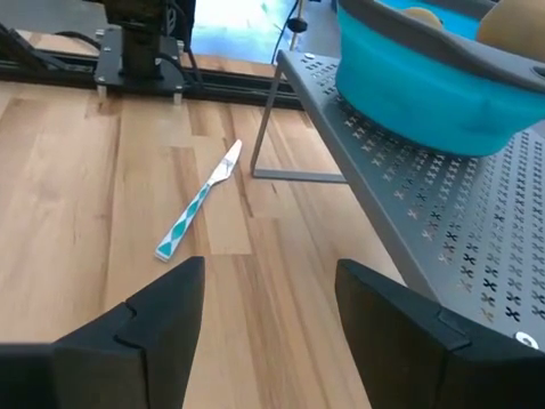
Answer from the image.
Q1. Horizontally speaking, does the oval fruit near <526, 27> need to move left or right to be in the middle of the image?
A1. Left.

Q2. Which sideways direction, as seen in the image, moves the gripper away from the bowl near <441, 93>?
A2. Left.

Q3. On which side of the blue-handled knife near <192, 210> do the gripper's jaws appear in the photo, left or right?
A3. Right.

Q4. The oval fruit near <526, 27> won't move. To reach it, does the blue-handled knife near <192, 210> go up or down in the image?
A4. Up.

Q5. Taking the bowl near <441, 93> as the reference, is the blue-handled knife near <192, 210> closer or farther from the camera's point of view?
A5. Farther.

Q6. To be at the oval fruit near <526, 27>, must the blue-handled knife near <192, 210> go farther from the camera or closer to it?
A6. Closer.

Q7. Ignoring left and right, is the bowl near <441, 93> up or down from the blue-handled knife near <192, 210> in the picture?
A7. Up.

